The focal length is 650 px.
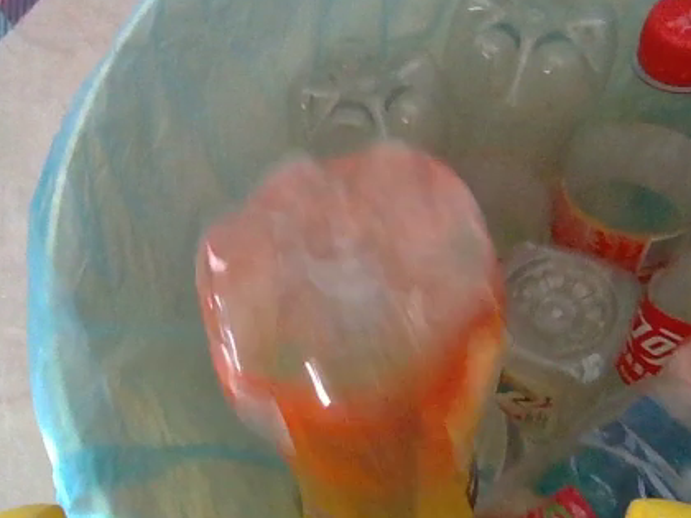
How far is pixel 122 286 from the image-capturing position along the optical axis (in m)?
0.17

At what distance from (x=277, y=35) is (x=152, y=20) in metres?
0.05

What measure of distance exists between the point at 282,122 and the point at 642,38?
125 mm

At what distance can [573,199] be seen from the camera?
10.83 inches

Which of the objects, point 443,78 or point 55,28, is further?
point 55,28

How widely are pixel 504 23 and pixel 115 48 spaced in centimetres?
14.9

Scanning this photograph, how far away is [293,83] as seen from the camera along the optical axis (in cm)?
23.2

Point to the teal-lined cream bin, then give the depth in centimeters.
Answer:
[112, 308], 16.1 centimeters

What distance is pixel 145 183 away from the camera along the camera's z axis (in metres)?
0.18

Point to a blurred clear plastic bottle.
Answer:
(359,341)

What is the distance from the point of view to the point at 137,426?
0.470 ft

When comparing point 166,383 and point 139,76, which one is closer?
point 166,383

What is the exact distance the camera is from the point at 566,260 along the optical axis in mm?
263

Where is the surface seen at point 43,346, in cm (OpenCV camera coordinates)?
(-6.9, 2.0, 14.5)

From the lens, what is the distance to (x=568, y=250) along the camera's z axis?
0.879ft

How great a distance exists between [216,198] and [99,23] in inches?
20.26

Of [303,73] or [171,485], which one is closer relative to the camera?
[171,485]

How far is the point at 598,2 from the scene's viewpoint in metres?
0.25

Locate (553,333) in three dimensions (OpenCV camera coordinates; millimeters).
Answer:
(83, 30, 259)
